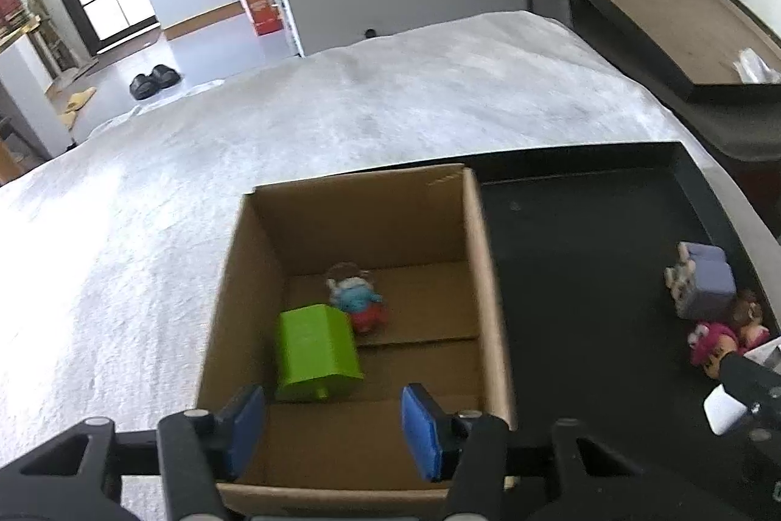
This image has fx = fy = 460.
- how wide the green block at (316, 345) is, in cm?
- Approx. 4.7 cm
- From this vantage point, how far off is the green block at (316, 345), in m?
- Approx. 0.264 m
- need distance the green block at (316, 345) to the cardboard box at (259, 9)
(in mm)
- Approx. 1995 mm
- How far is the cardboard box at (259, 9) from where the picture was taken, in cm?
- Approx. 176.1 cm
